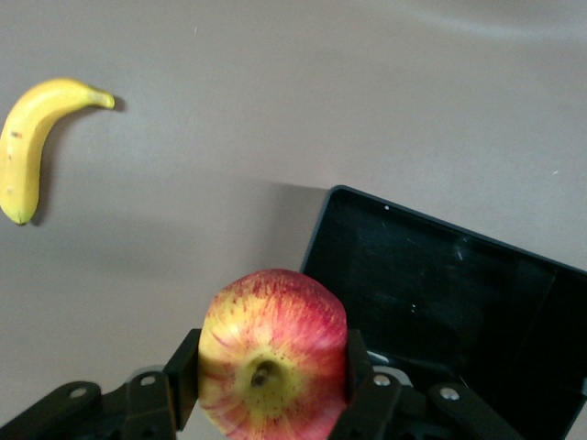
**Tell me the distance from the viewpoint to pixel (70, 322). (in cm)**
46.2cm

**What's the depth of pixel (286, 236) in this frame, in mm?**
458mm

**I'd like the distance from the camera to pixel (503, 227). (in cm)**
46.9cm

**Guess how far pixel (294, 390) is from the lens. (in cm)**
13.5cm

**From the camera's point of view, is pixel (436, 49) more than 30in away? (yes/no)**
No

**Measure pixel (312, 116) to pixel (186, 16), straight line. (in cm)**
19.1cm

